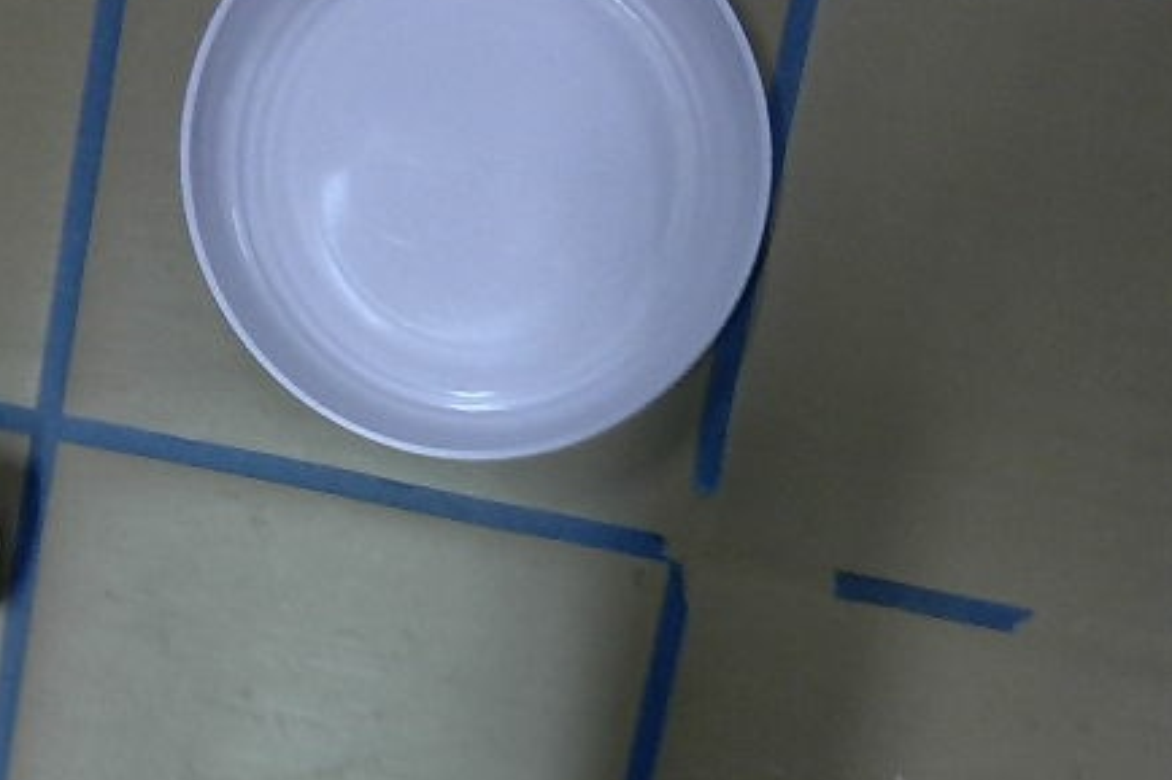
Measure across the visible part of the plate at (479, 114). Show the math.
Actual span ≈ 20.0 cm
Edges: (182, 157), (768, 157)
Apparent span = 768 − 182 = 586 px
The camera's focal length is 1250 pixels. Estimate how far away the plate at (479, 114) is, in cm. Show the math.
Depth = focal length × actual span / apparent span = 1250 × 20.0 / 586 = 42.7 cm
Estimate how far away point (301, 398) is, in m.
0.434
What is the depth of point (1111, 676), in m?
0.470
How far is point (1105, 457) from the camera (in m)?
0.460
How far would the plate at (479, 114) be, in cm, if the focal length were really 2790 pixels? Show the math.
Depth = focal length × actual span / apparent span = 2790 × 20.0 / 586 = 95.2 cm
